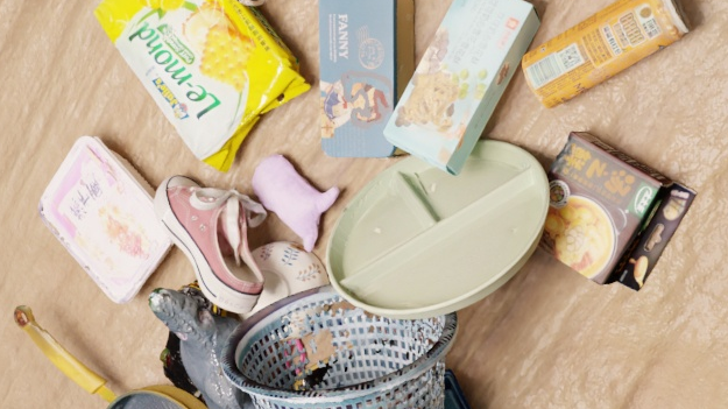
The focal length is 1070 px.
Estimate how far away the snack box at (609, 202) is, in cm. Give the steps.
Edges: (548, 172), (671, 239)
True size ~ 13.4 cm
Apparent size = sqrt((671 - 548)**2 + (239 - 172)**2) = 140 px
Depth = focal length * true size / apparent size = 1070 * 13.4 / 140 = 102.4 cm
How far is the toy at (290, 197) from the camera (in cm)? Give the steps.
Edges: (252, 177), (321, 218)
True size ~ 8.9 cm
Apparent size = sqrt((321 - 252)**2 + (218 - 177)**2) = 80 px
Depth = focal length * true size / apparent size = 1070 * 8.9 / 80 = 119.0 cm
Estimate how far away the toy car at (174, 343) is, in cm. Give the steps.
Edges: (195, 284), (170, 382)
True size ~ 12.2 cm
Apparent size = sqrt((195 - 170)**2 + (382 - 284)**2) = 101 px
Depth = focal length * true size / apparent size = 1070 * 12.2 / 101 = 129.2 cm
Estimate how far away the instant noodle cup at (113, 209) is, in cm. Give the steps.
Edges: (60, 165), (154, 271)
True size ~ 17.1 cm
Apparent size = sqrt((154 - 60)**2 + (271 - 165)**2) = 142 px
Depth = focal length * true size / apparent size = 1070 * 17.1 / 142 = 128.9 cm
